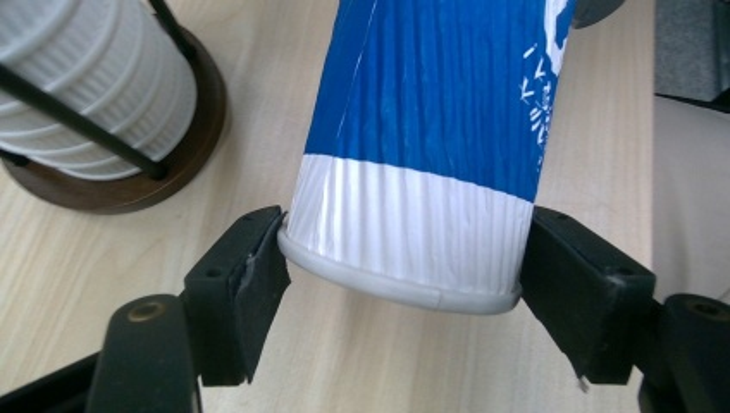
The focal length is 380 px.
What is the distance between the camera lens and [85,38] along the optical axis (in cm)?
11.4

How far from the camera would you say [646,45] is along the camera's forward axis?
21.8 centimetres

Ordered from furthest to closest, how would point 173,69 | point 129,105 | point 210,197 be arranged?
point 210,197
point 173,69
point 129,105

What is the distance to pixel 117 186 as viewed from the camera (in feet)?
0.564

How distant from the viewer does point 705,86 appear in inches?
36.83

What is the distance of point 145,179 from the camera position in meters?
0.173

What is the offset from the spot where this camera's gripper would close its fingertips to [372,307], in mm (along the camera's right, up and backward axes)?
(-6, -39, -60)

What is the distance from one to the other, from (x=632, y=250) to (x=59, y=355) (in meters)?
0.273

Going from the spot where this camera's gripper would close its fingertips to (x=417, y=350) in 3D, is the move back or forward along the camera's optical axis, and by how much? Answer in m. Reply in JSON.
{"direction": "forward", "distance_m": 0.056}

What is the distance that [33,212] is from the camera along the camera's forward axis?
0.178 m

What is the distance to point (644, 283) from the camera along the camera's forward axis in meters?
0.062

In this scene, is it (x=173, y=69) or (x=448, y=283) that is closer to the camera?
(x=448, y=283)

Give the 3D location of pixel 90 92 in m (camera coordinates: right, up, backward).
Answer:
(-0.092, 0.038, -0.124)

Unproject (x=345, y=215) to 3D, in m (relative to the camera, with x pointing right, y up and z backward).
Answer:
(-0.004, -0.002, -0.070)

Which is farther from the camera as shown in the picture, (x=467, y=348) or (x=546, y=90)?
(x=467, y=348)

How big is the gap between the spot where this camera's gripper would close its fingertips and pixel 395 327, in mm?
75

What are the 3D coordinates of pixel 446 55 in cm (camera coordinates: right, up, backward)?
(1.5, 2.7, -6.7)

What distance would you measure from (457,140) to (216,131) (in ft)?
0.488

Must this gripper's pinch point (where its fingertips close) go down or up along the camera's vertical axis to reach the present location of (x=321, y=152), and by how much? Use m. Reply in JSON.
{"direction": "up", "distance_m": 0.018}

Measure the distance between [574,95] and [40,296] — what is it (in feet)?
0.939

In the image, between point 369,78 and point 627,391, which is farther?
point 627,391

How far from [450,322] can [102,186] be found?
0.567 feet

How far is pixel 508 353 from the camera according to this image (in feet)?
0.559

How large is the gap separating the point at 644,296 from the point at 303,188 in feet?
0.209

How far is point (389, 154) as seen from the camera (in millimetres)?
69

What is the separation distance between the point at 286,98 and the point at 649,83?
0.205 meters

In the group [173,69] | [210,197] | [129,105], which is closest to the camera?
[129,105]
